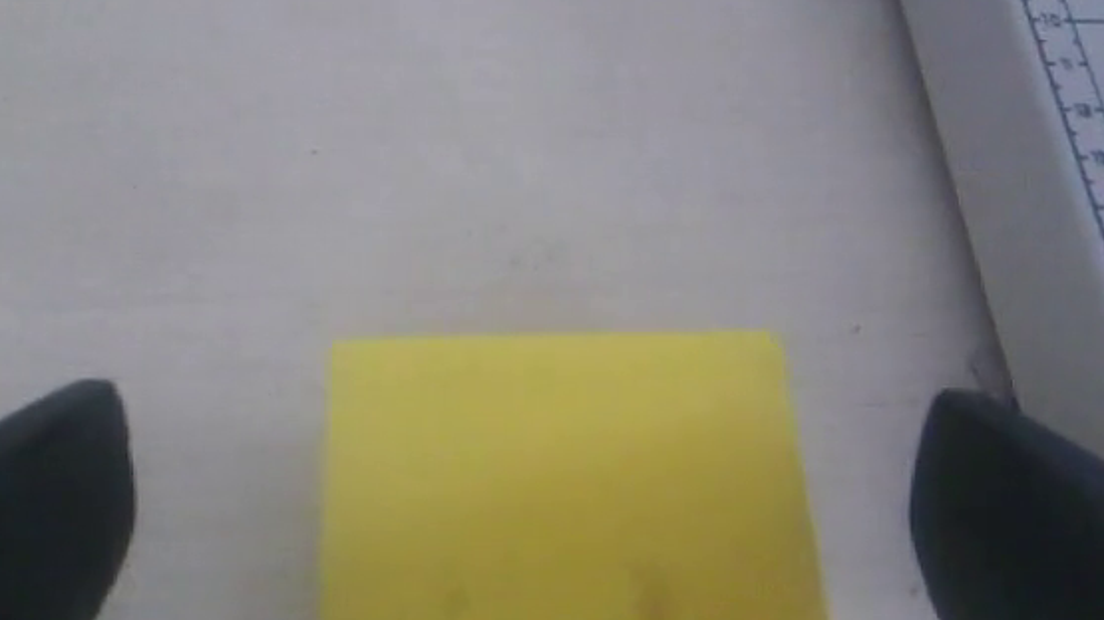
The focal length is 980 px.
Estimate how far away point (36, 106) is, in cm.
19.0
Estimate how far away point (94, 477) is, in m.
0.108
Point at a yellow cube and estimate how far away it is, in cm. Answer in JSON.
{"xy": [575, 543], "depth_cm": 11.7}
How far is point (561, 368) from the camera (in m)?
0.125
